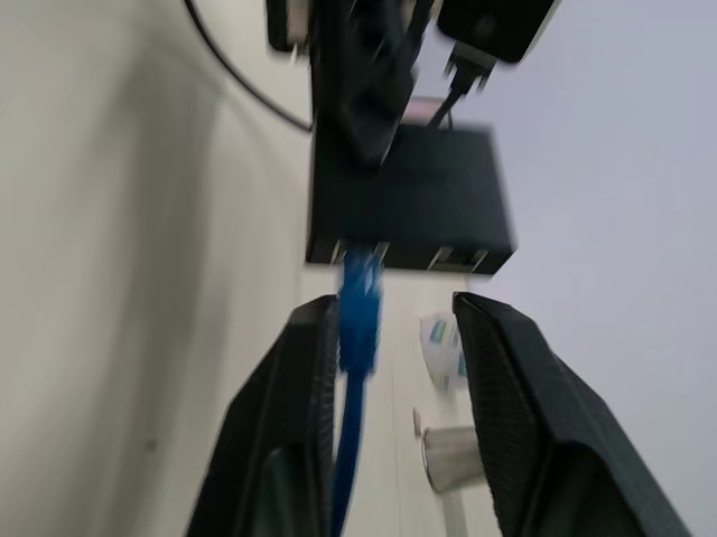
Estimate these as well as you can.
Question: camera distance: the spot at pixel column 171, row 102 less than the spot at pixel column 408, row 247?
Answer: No

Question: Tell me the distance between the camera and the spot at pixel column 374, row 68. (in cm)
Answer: 12.3 cm

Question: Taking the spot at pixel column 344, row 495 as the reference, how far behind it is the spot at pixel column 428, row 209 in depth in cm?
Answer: 3.1 cm

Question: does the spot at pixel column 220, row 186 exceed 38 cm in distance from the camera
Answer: No

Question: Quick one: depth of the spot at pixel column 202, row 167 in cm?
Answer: 25.0 cm

